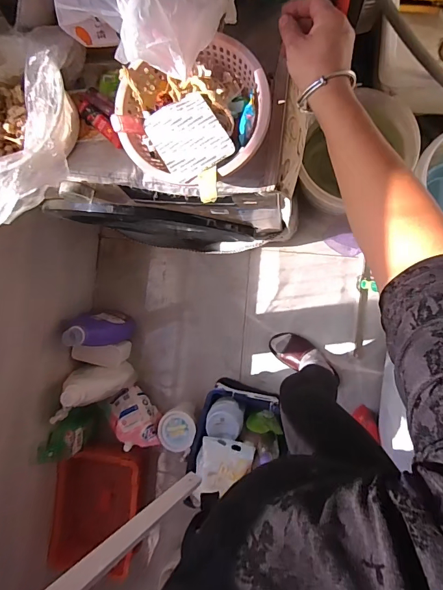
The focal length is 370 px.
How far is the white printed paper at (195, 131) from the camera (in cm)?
40.8
